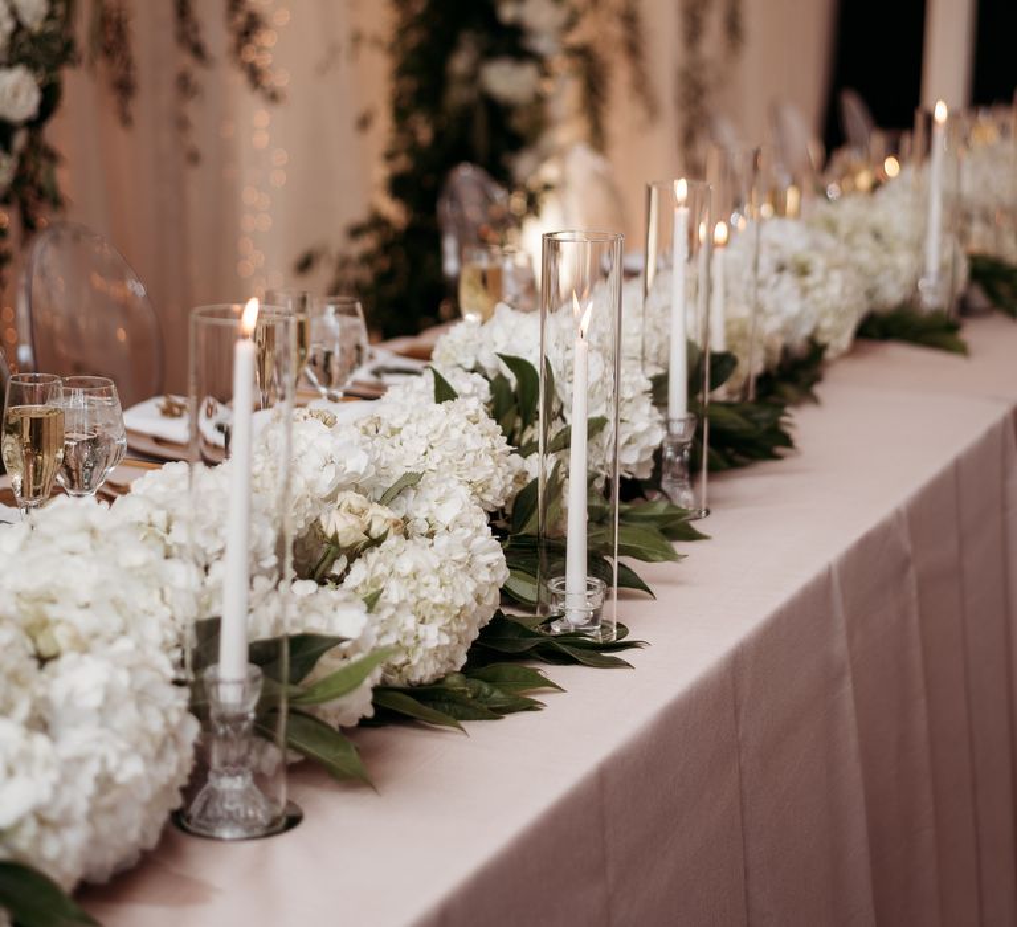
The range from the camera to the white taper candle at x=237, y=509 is 1.64m.
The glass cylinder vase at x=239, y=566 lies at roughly 1.65m from the camera.
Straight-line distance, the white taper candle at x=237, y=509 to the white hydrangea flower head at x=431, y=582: 0.27m.
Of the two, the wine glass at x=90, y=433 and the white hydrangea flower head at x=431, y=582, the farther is the wine glass.
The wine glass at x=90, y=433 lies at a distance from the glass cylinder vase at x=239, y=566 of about 0.56m.
